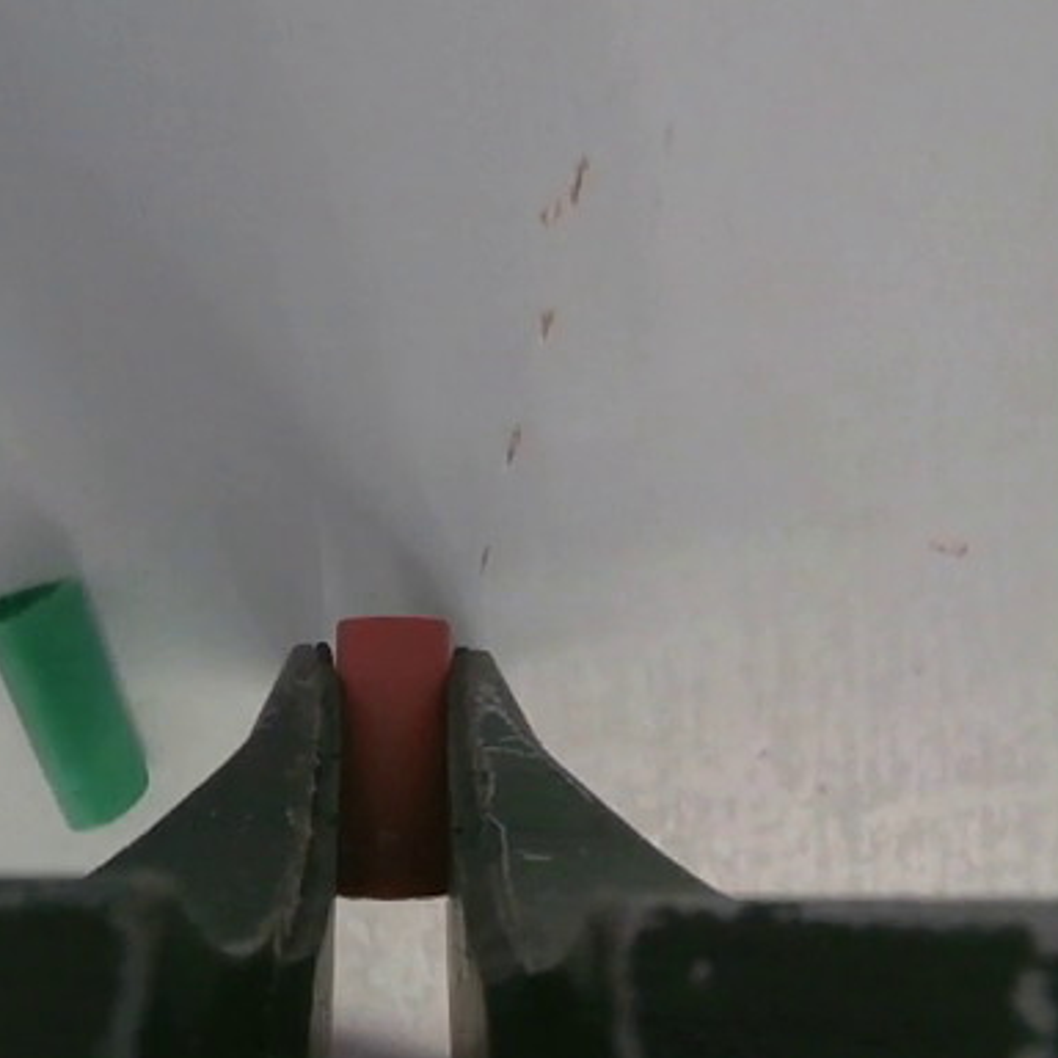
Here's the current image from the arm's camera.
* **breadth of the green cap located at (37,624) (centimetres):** 1.2
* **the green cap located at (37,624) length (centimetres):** 3.2
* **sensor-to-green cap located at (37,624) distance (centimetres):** 14.2
